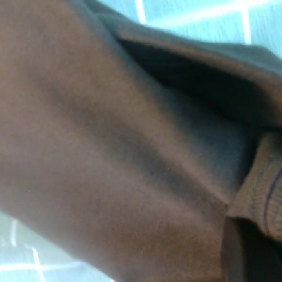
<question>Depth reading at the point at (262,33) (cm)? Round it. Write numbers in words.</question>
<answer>eighteen centimetres</answer>
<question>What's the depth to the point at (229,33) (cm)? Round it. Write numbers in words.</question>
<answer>eighteen centimetres</answer>
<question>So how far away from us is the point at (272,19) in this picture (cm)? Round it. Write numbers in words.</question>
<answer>eighteen centimetres</answer>
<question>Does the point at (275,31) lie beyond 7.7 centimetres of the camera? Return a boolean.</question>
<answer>true</answer>
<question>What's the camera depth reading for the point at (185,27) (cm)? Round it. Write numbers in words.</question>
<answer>eighteen centimetres</answer>
